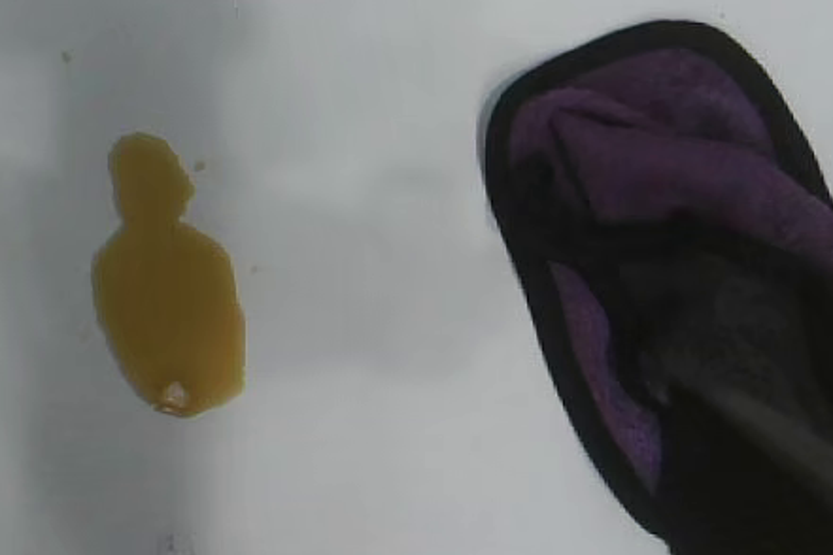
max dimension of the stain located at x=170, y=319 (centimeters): 8.7
